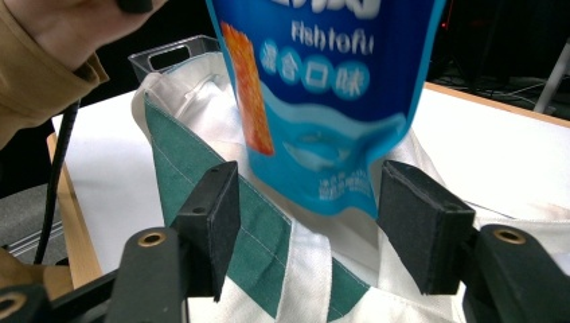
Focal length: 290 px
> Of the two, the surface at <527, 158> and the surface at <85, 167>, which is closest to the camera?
That's the surface at <527, 158>.
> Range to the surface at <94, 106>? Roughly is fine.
Roughly 22 in.
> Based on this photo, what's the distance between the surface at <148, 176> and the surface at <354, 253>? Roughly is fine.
They're about 11 in apart.
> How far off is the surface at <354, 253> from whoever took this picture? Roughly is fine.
About 10 in.
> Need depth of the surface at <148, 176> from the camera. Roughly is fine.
I'd say 15 in.
